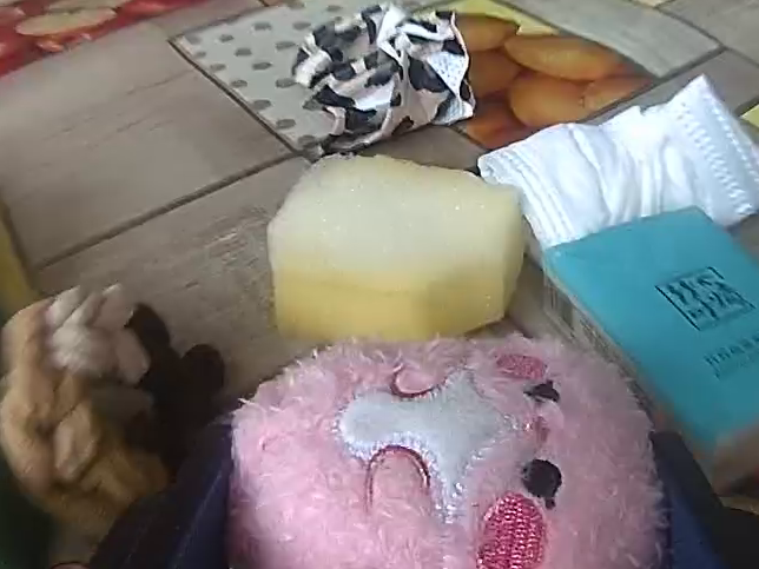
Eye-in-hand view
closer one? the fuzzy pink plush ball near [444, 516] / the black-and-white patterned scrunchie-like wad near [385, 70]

the fuzzy pink plush ball

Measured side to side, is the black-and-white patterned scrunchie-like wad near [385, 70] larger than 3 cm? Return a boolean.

true

